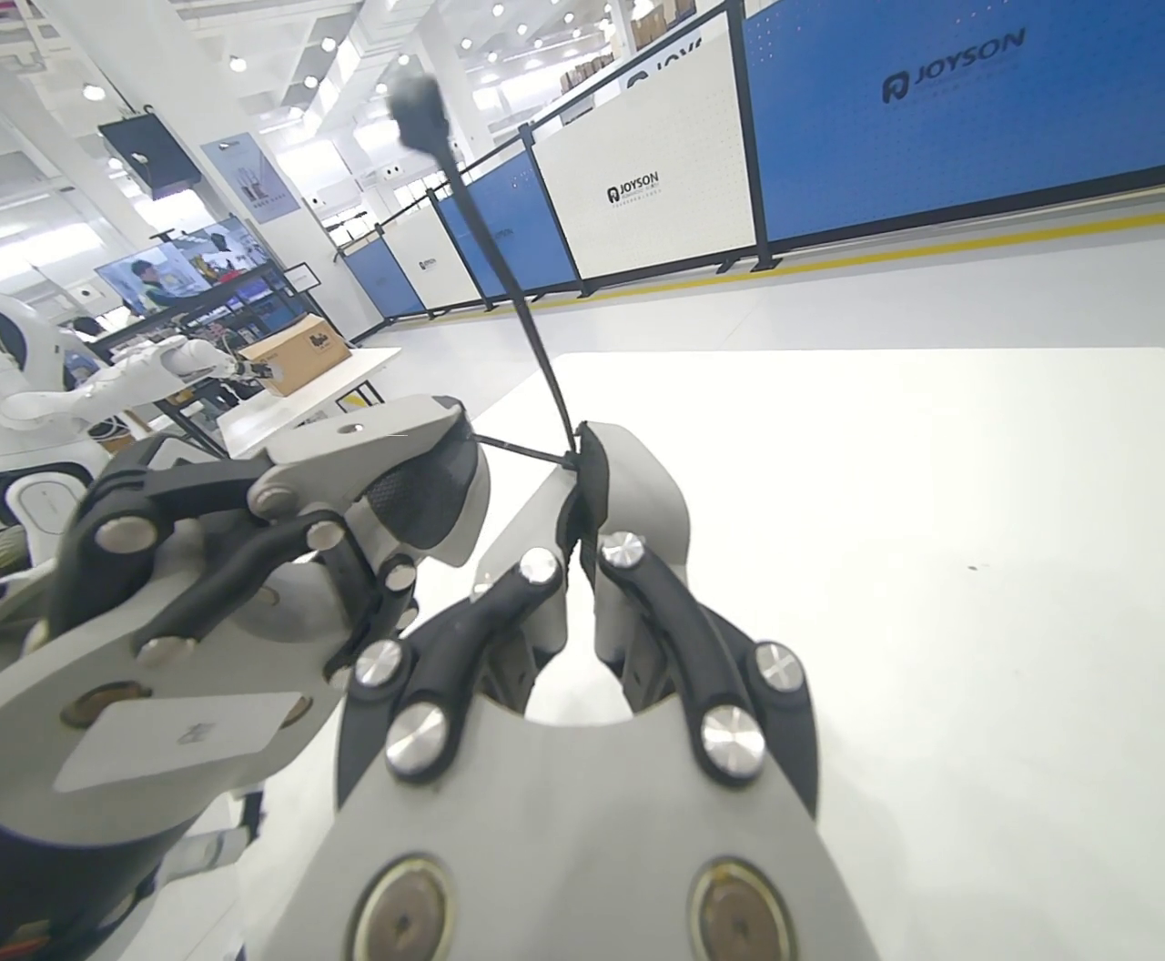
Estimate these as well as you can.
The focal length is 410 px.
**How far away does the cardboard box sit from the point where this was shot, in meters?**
Around 1.4 m.

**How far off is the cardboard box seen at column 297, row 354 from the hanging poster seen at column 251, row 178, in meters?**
Close to 4.4 m.

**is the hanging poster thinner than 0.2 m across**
No.

